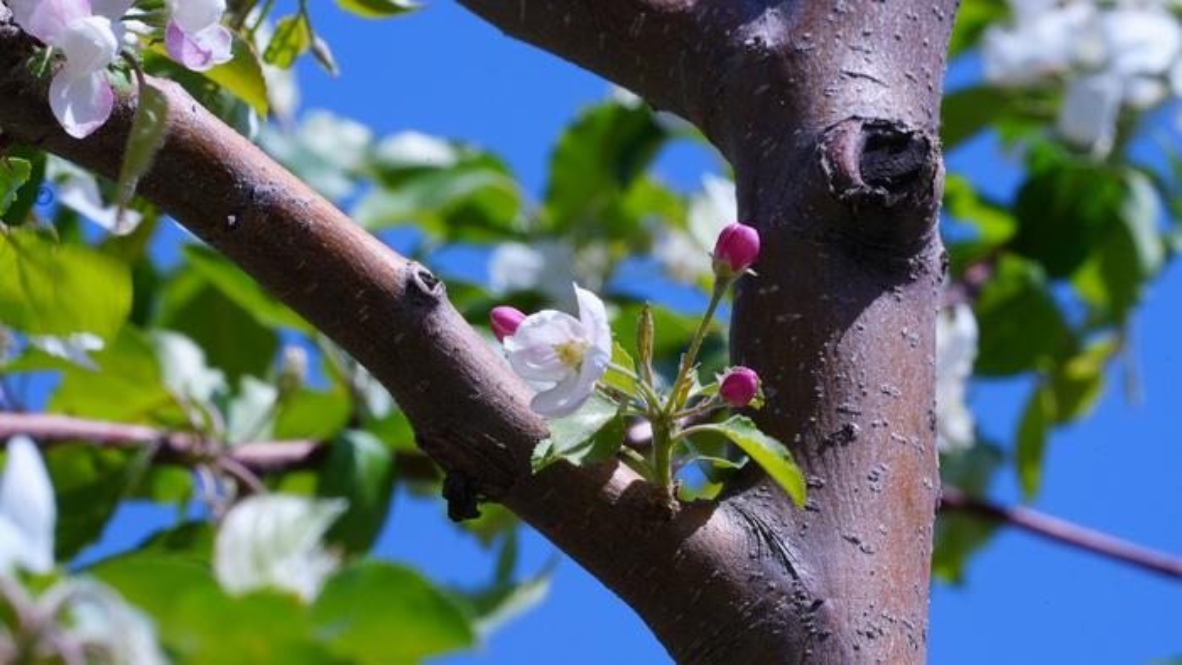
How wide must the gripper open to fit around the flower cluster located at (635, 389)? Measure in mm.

79 millimeters

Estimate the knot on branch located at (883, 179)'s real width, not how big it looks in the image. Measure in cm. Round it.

3 centimeters

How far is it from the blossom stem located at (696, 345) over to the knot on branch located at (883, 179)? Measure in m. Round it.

0.08 meters

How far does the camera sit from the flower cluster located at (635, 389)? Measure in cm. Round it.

78 centimeters

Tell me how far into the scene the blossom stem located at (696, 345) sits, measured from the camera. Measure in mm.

772 millimeters

